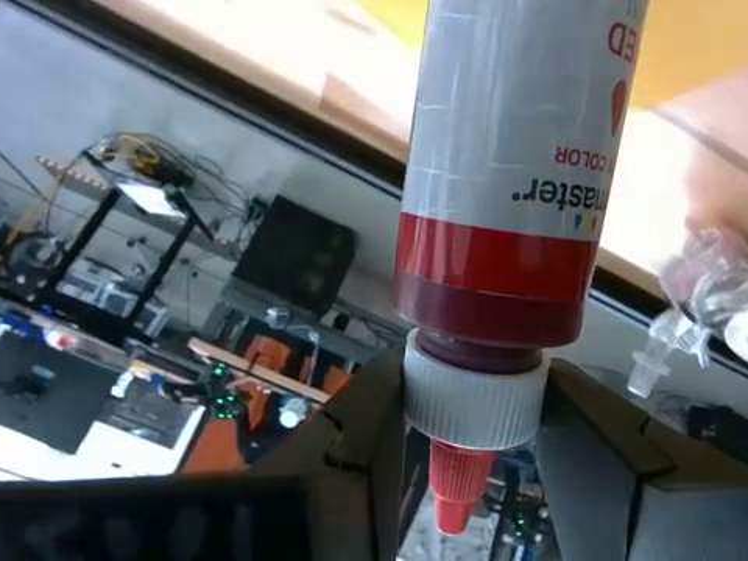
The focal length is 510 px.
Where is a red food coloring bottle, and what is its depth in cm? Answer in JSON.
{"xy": [510, 172], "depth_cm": 7.1}
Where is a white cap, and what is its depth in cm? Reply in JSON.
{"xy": [469, 396], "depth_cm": 8.3}
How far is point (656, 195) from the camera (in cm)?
27.1
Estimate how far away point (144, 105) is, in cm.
214.5
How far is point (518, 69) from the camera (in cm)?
6.6
